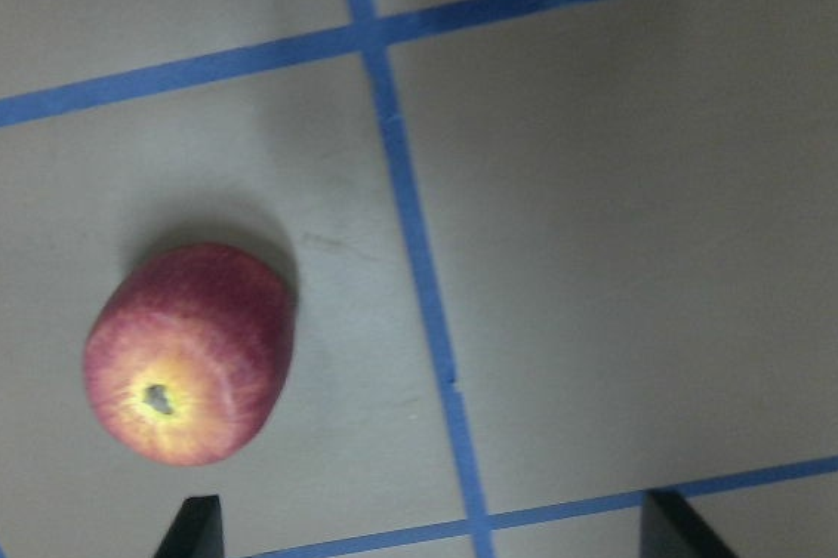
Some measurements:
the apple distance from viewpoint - 23 cm.
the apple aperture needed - 7 cm.
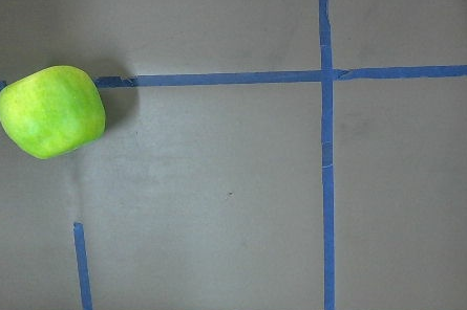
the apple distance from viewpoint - 39 cm.
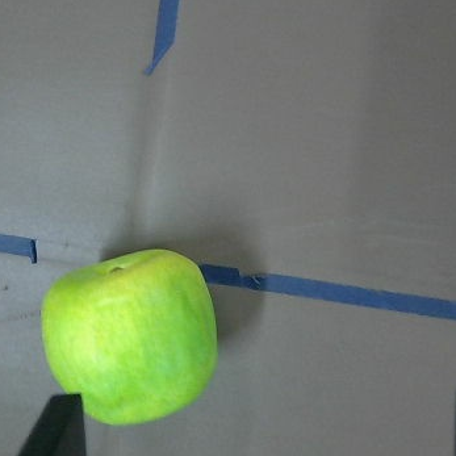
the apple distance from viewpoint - 26 cm.
